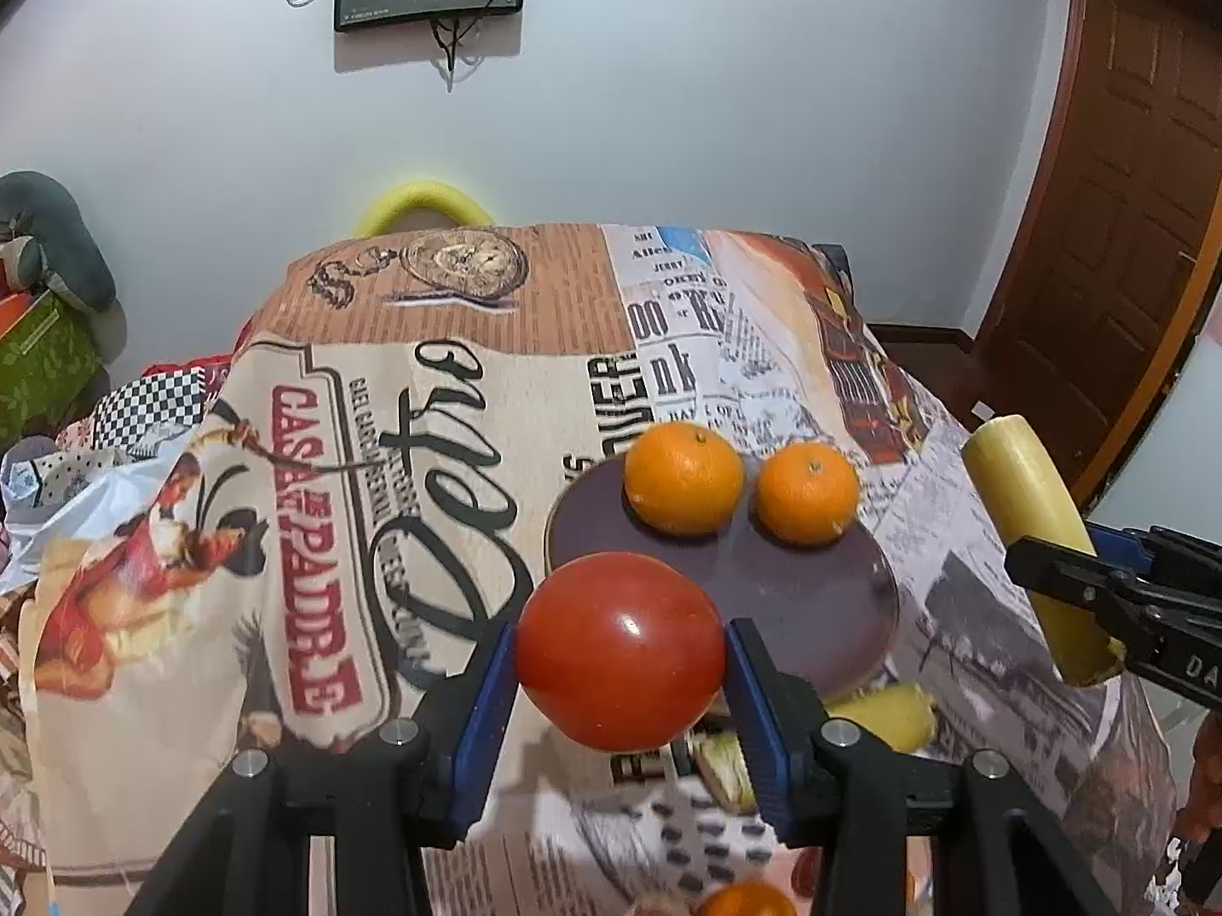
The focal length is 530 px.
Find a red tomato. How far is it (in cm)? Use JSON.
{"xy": [619, 639], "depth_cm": 10.2}
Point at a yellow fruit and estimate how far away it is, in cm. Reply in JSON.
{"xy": [685, 477], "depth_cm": 26.9}
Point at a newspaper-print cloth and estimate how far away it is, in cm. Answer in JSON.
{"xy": [363, 492], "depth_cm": 29.5}
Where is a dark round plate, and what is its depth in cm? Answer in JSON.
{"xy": [822, 608], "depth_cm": 26.6}
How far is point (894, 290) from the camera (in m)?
1.636
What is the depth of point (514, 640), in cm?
11.3
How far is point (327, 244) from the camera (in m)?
0.998
